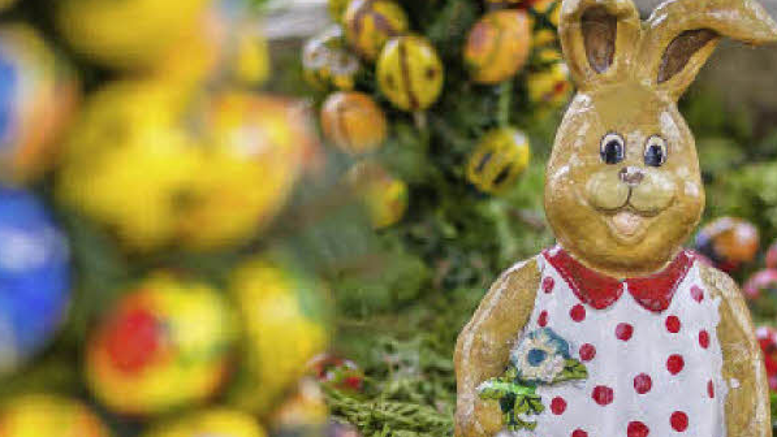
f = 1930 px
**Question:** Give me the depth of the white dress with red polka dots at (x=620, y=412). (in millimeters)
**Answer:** 1004

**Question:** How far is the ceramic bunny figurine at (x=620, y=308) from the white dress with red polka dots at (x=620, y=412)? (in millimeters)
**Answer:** 54

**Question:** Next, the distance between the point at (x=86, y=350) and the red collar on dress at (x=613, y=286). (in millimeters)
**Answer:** 381

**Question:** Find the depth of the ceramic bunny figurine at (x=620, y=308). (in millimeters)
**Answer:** 1008

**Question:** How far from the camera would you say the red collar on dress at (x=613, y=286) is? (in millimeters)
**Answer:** 1011

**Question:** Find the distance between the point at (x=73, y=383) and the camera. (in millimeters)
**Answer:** 684

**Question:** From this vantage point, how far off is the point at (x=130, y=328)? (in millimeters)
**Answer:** 675

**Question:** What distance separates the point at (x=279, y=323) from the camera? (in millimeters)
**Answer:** 706

